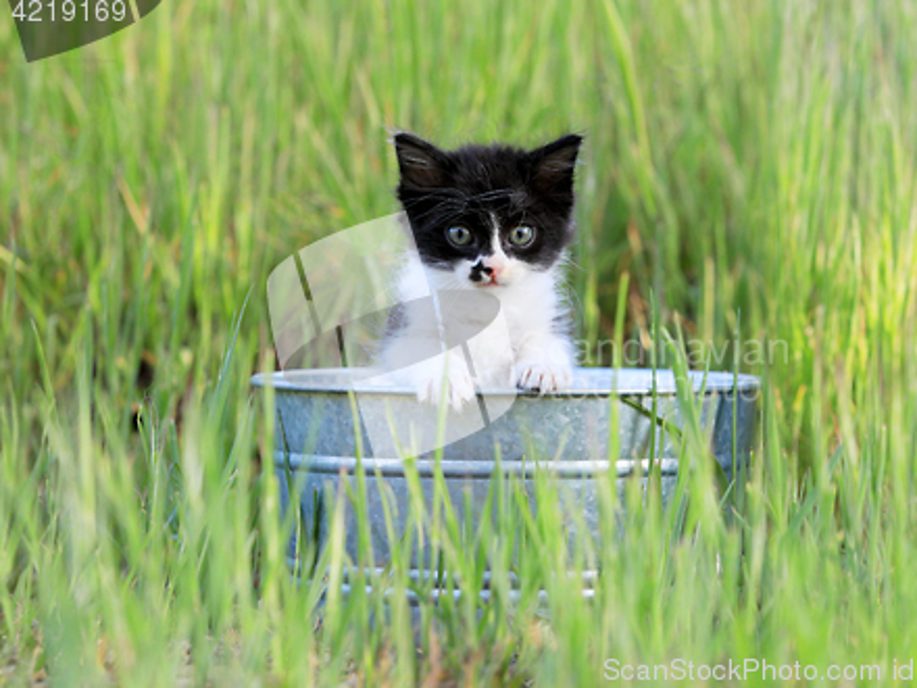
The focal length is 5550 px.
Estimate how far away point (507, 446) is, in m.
2.400
